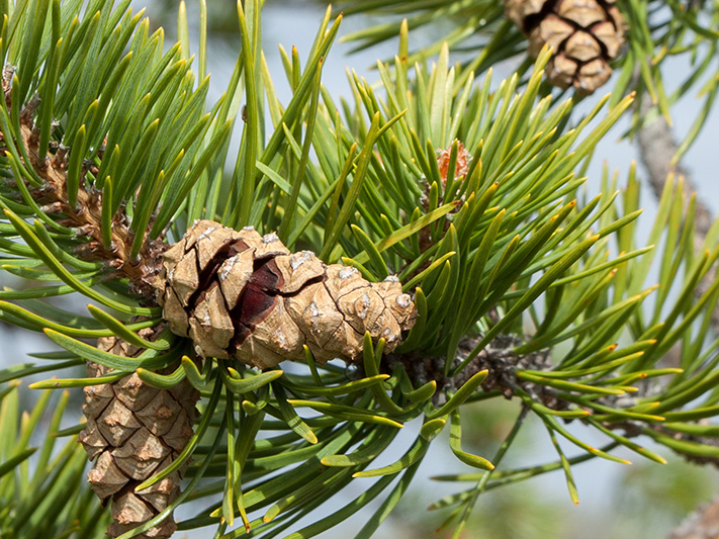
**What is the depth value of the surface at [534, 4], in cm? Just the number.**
32.5

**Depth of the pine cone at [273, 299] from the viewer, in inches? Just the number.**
9.6

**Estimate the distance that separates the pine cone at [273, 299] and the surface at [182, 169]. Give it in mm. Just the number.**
39

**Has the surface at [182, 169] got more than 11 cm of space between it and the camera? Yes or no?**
Yes.

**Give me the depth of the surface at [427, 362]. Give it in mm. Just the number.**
279

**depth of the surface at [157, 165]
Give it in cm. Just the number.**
25.5

